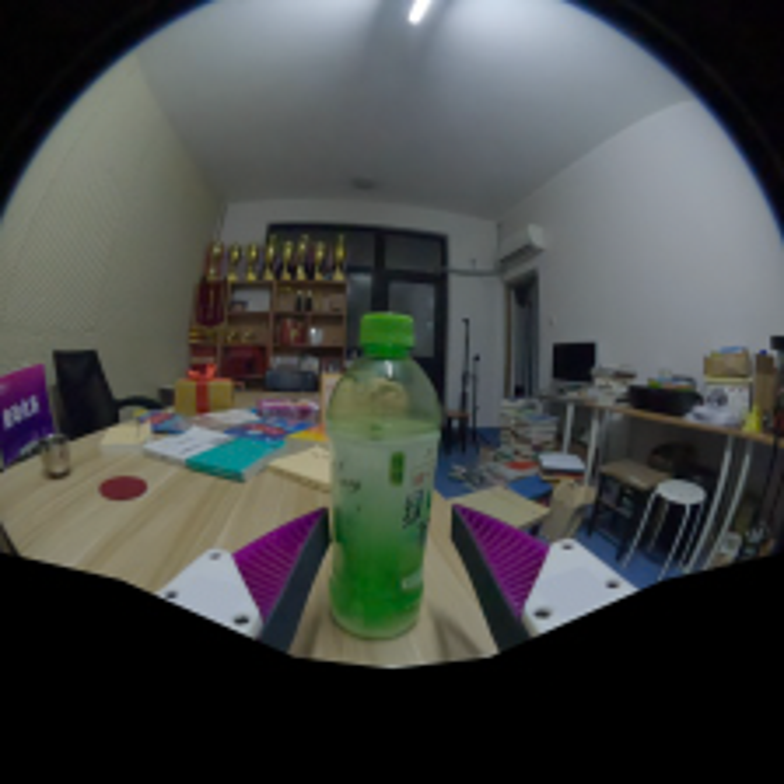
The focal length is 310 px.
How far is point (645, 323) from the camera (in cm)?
153.0
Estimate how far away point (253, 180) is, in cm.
257.6
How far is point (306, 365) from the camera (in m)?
3.195
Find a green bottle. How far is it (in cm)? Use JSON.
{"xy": [383, 477], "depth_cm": 13.3}
